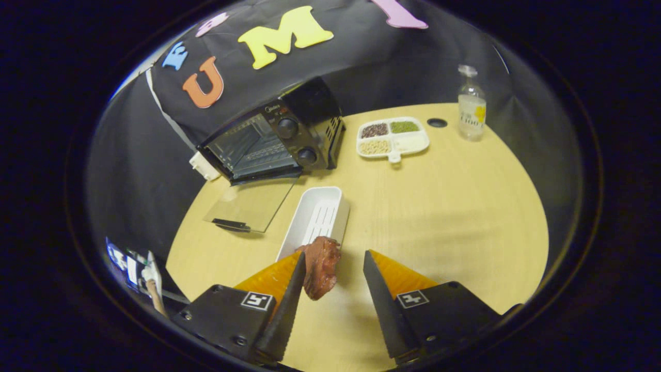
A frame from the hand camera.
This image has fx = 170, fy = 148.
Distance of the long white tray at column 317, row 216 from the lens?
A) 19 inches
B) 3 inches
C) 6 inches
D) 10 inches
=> D) 10 inches
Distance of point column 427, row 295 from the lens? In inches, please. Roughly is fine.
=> 2 inches
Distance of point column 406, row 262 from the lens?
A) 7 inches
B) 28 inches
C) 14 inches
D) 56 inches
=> A) 7 inches
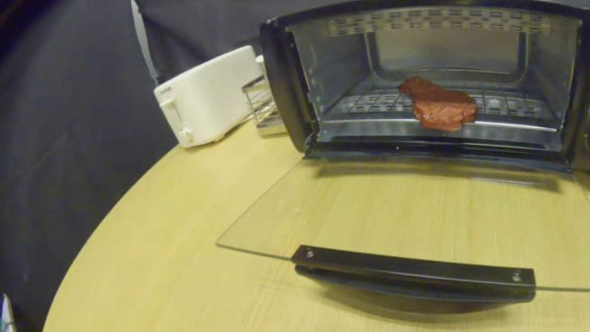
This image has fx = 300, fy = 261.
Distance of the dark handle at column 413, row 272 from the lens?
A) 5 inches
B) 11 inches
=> A) 5 inches
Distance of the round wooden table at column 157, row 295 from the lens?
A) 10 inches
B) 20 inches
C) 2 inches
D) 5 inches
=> A) 10 inches
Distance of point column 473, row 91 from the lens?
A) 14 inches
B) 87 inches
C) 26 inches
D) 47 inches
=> A) 14 inches
